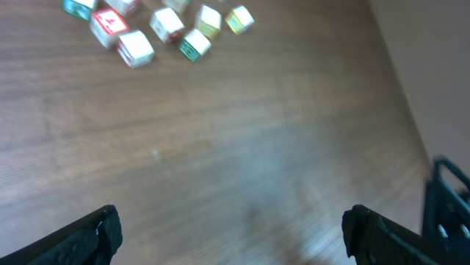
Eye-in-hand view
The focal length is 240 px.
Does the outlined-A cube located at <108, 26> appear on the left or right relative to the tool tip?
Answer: left
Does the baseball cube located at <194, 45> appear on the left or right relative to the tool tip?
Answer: left
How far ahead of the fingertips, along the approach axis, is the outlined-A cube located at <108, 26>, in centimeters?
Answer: 24.5 centimeters
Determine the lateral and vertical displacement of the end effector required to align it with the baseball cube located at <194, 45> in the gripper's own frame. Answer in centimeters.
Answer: left 5.9 centimeters, up 3.4 centimeters
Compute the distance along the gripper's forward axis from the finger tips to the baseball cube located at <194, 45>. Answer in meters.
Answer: 0.299 meters
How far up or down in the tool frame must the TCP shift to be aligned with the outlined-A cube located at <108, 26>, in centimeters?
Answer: up 6.2 centimeters
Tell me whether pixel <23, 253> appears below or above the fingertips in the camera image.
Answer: below
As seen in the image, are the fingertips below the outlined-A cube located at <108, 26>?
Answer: yes
